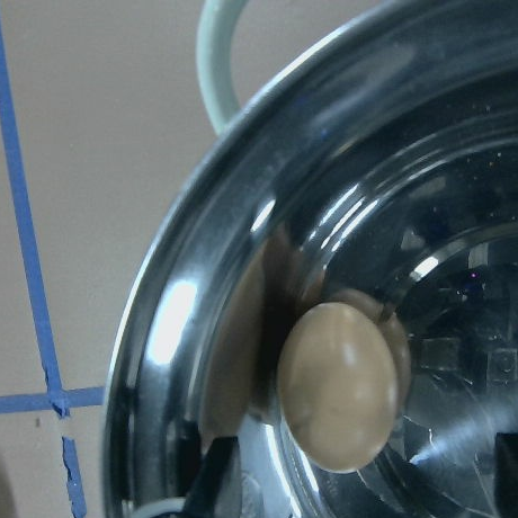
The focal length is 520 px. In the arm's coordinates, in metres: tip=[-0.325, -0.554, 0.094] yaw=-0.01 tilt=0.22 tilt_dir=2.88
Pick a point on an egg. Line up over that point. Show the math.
Egg: at (337, 383)
Where the gripper would land: (372, 433)
Offset right in the image ≈ -0.012 m
Offset up in the image ≈ 0.018 m
Image right, in the arm's axes = (cos(yaw), sin(yaw)) = (cos(-0.01), sin(-0.01)) = (1.000, -0.010)
Image up, in the arm's axes = (-sin(yaw), cos(yaw)) = (0.010, 1.000)
Move = offset right × image right + offset up × image up = -0.012 × (1.000, -0.010) + 0.018 × (0.010, 1.000) = (-0.012, 0.018) m
Goal = tip + move = (-0.325, -0.554) + (-0.012, 0.018) = (-0.337, -0.536) m
Length of the move = √((-0.012)² + 0.018²) = 0.022 m
Lined up before the move (within 0.02 m)? 0.022 ≥ 0.02, so no
